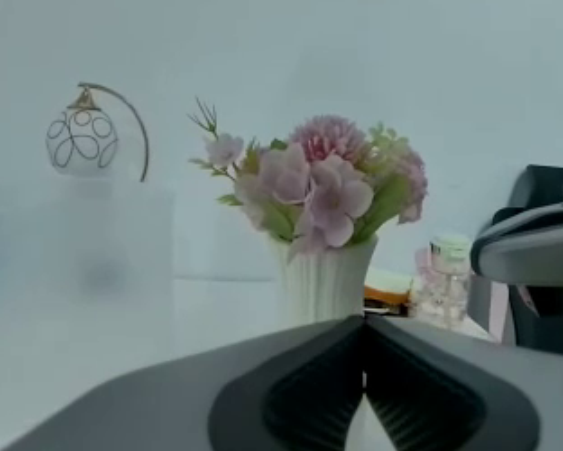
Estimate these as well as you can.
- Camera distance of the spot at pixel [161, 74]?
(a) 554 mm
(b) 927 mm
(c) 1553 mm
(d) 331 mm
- a
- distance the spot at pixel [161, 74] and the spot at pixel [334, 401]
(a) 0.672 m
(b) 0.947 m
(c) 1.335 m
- a
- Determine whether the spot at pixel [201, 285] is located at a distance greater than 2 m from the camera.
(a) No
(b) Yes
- a
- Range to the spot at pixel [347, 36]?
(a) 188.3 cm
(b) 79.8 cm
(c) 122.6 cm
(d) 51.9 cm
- d
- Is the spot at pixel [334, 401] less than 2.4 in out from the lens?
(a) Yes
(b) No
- b
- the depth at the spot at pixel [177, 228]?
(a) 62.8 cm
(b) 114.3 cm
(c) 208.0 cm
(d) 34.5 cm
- a
